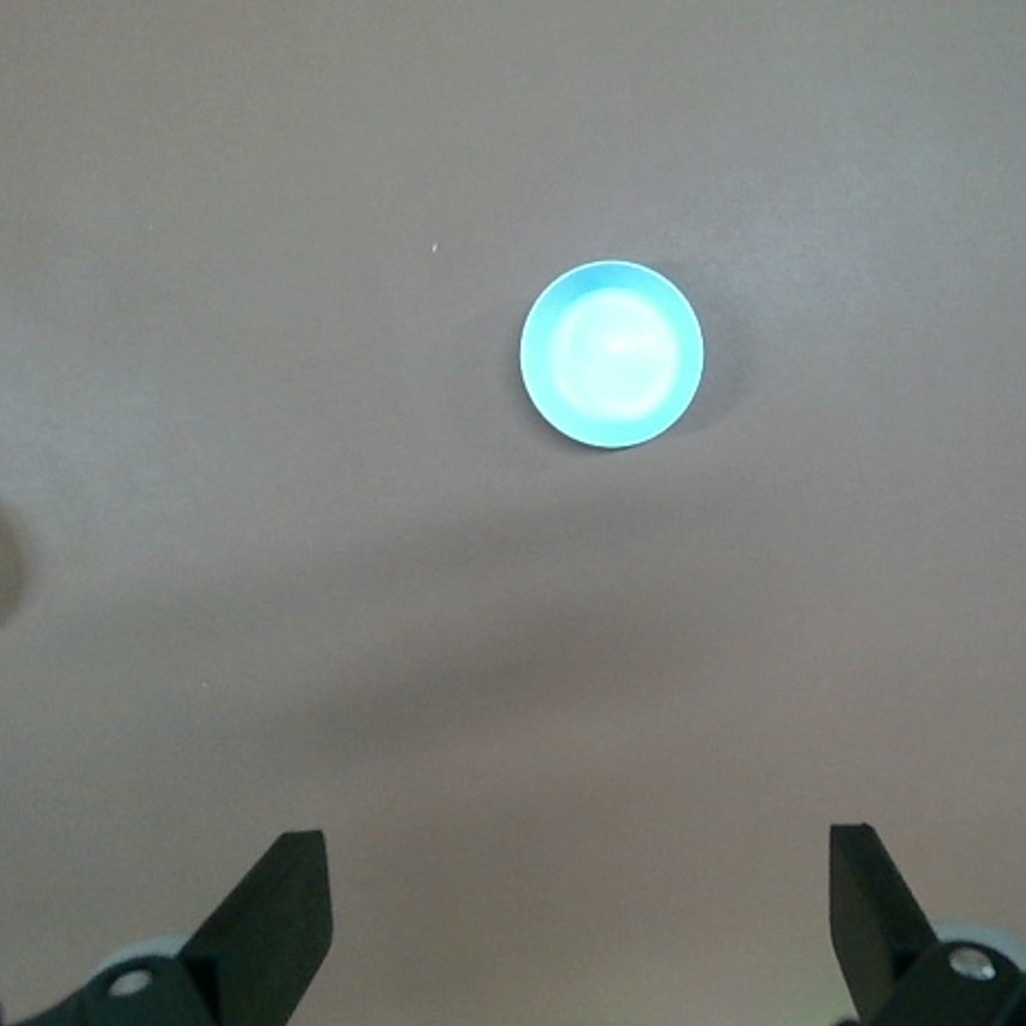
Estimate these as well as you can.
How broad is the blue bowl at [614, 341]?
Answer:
122 millimetres
